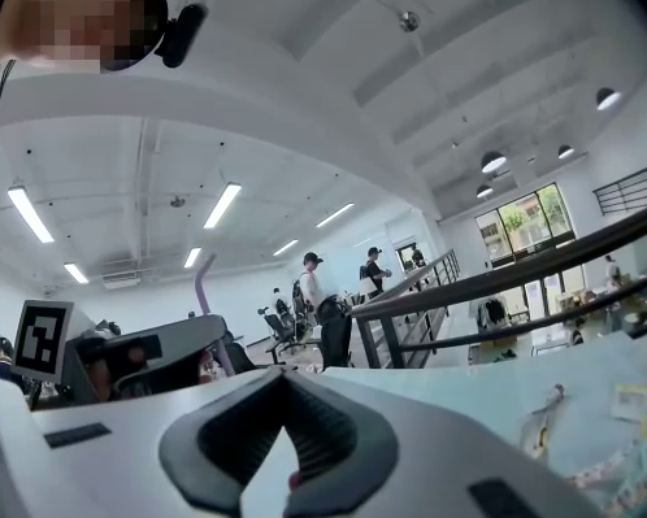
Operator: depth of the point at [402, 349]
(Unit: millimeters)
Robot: 865
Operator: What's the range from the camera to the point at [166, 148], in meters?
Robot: 2.006
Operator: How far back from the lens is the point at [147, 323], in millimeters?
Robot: 3563
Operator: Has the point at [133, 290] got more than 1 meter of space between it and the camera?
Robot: yes
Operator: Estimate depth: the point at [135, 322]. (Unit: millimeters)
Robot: 3370
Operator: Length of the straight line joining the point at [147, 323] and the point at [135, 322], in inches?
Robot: 12.2
